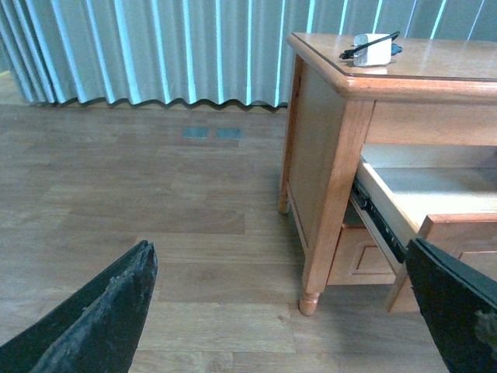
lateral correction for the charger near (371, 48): right
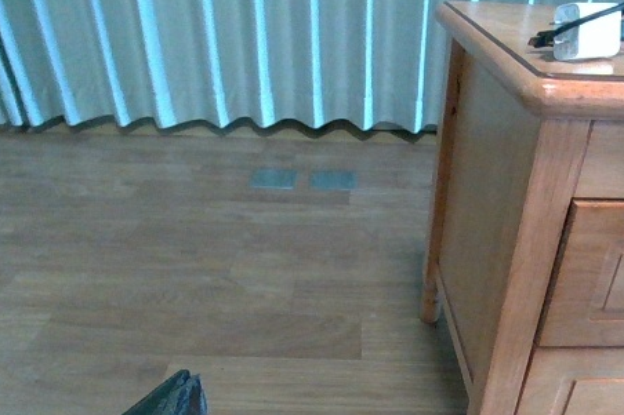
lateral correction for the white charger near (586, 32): right
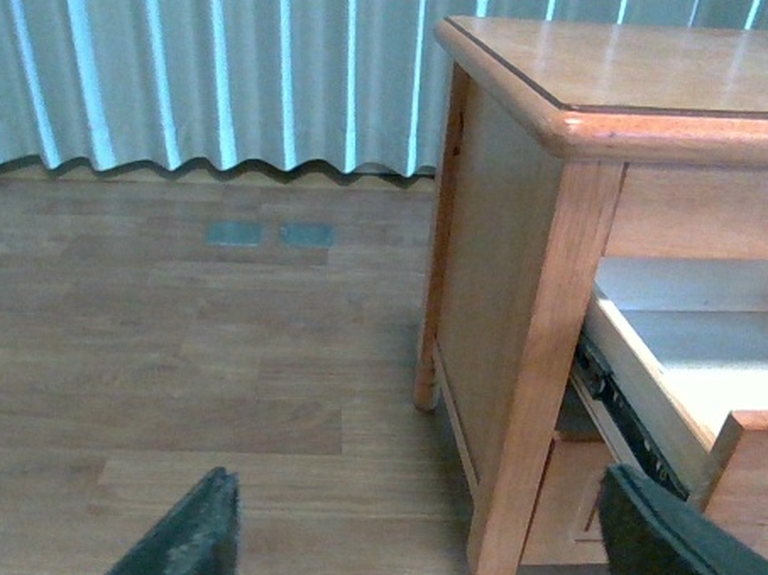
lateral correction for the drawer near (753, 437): right
